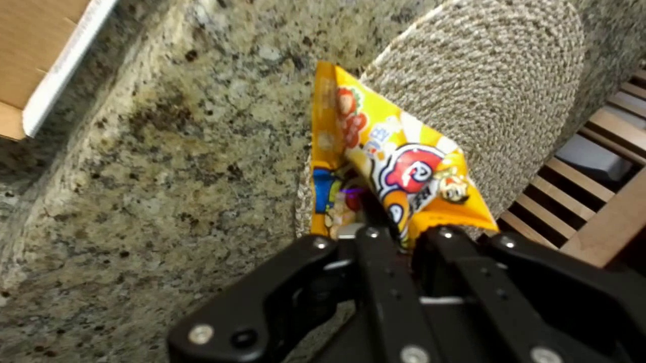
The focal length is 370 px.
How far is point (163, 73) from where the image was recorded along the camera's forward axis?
0.697 feet

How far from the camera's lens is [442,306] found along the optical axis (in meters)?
0.096

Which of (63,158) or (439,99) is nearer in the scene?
(63,158)

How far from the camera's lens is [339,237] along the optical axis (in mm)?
133

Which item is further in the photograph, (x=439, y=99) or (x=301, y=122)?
(x=439, y=99)

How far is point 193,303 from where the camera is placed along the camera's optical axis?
34.6 cm

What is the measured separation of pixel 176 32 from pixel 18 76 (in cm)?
16.0

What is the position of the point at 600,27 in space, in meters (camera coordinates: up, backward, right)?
(0.165, -0.397, 0.295)

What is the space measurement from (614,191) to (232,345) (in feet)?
2.837

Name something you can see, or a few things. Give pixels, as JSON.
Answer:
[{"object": "yellow sachet", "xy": [414, 157]}]

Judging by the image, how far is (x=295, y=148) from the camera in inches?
11.47

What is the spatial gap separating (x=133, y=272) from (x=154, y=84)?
15.7 centimetres

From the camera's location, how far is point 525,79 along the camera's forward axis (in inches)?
14.69

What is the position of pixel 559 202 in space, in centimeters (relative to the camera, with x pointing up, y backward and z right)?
(-4.2, -73.8, 46.8)

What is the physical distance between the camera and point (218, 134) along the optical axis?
252 mm

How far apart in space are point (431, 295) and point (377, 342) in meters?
0.058

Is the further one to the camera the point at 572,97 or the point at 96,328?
the point at 572,97

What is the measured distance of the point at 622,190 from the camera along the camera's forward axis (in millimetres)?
660
